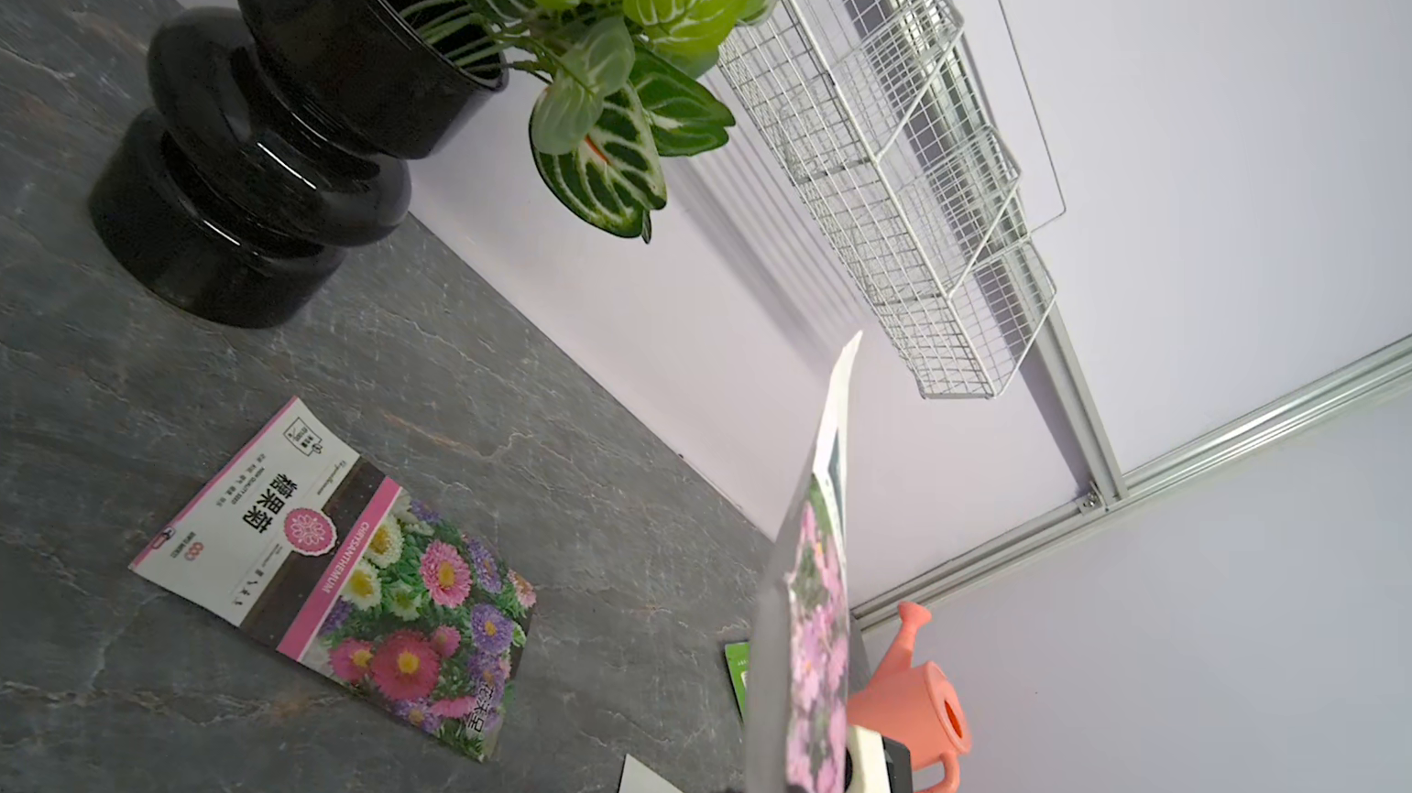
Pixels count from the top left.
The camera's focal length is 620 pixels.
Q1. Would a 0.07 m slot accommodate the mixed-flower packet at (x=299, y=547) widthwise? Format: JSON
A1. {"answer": false}

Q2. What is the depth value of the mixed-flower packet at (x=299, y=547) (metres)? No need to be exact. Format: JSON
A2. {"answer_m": 0.29}

